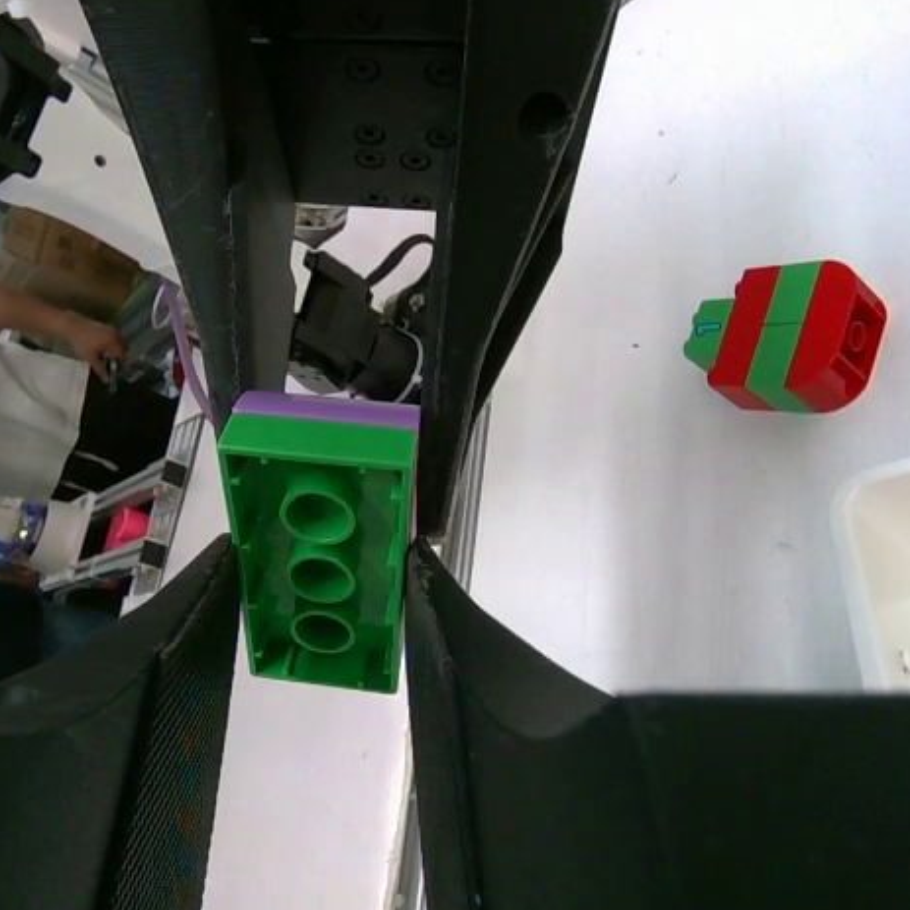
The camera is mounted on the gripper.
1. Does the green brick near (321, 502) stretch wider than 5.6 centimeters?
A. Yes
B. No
B.
